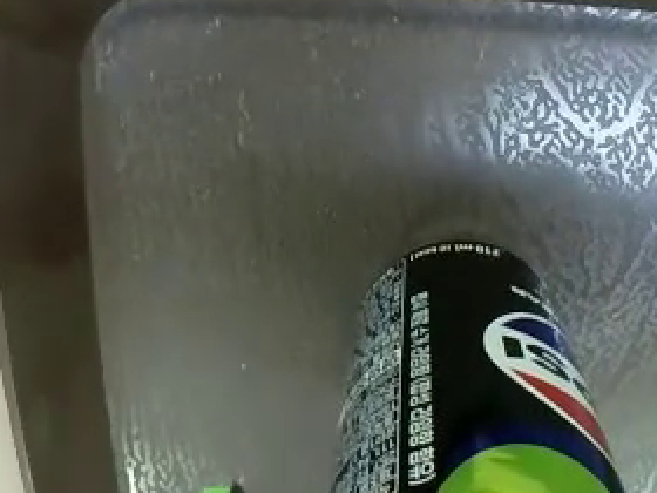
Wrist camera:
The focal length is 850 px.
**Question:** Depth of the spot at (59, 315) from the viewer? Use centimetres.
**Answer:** ~22.1 centimetres

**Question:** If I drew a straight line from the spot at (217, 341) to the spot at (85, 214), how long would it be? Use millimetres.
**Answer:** ~49 millimetres

